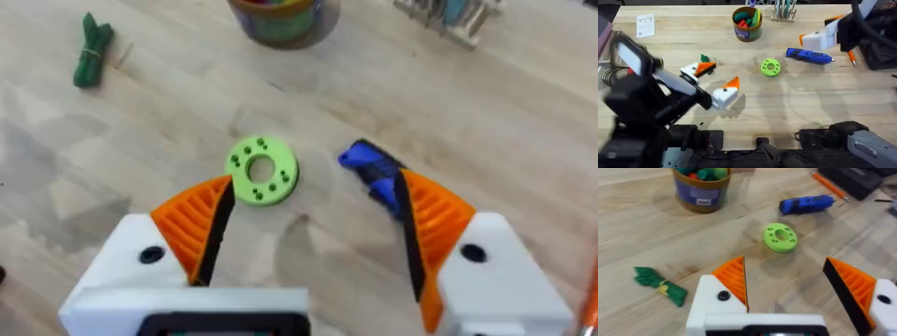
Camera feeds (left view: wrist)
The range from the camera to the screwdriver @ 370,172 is 15.7 inches.
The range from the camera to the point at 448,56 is 18.3 inches.
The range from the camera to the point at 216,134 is 17.9 inches.
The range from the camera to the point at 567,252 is 15.8 inches.
